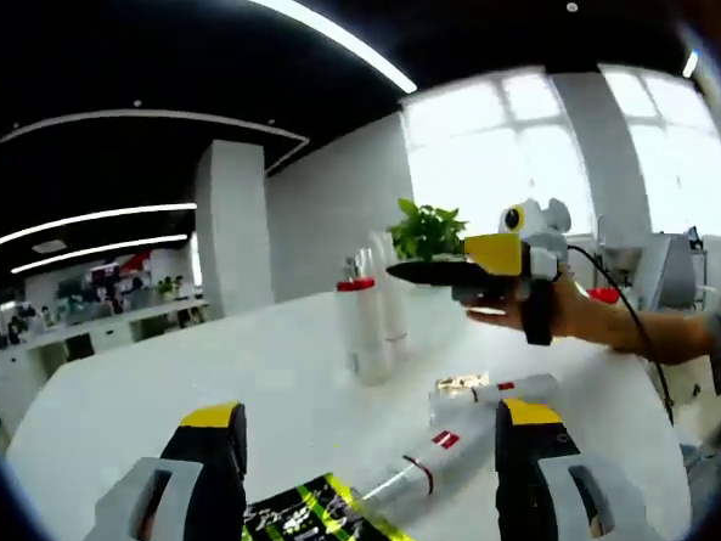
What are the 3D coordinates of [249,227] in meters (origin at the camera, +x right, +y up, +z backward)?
(-1.247, 0.494, -2.706)

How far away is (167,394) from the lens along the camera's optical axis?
27.5 cm

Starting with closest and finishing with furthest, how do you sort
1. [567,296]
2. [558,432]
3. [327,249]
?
[558,432] < [567,296] < [327,249]

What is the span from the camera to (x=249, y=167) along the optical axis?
272.6 centimetres

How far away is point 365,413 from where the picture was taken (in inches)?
9.08

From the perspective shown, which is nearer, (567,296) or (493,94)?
(567,296)

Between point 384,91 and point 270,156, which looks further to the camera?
point 270,156

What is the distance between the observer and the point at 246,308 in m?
2.586

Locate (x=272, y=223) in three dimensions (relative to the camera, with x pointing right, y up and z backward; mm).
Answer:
(-1417, 781, -3981)

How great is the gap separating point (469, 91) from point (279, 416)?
290.8cm

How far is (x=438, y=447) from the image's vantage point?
0.131m

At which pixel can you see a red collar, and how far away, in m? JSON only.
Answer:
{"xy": [356, 285], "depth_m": 0.291}

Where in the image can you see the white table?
(146,393)

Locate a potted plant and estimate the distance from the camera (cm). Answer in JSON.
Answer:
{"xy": [428, 230], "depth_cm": 95.1}

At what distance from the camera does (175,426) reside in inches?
7.82

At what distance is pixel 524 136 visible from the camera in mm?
1775

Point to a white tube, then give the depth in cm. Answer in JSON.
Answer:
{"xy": [389, 299], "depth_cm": 35.4}

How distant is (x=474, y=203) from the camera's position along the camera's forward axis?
2.174 metres

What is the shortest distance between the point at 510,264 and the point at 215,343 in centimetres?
64.6

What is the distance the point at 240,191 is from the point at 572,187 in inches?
131.72

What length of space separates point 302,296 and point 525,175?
3185 mm
